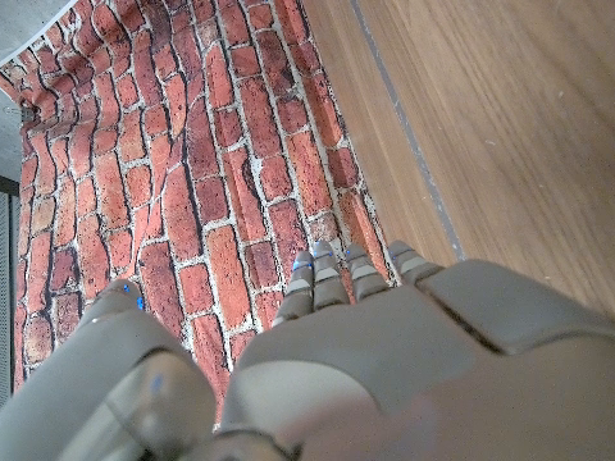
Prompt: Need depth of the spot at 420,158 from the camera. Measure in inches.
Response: 12.1 inches.

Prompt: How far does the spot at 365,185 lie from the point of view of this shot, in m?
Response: 0.583 meters.

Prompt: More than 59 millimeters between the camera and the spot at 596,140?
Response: Yes.

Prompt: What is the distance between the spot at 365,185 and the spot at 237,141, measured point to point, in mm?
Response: 282 millimeters.

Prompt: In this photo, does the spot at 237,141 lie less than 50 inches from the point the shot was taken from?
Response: Yes.

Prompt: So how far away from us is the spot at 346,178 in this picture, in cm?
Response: 59.8 centimeters.

